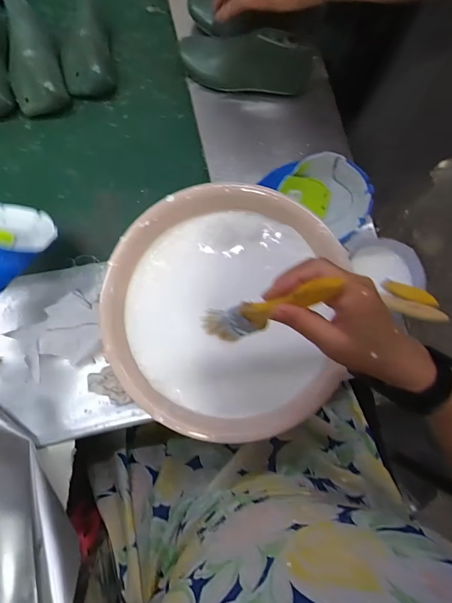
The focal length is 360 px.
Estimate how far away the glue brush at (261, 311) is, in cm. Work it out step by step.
Opposite edges: (203, 328), (343, 285)
Real size across the view ≈ 13.2 cm
Apparent size = √((343 − 203)² + (328 − 285)²) = 146 px
Depth = focal length × real size ÷ apparent size = 360 × 13.2 ÷ 146 = 32.5 cm
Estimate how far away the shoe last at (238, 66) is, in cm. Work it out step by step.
Opposite edges: (180, 56), (313, 63)
Real size across the view ≈ 21.9 cm
Apparent size = √((313 − 180)² + (63 − 56)²) = 133 px
Depth = focal length × real size ÷ apparent size = 360 × 21.9 ÷ 133 = 59.3 cm
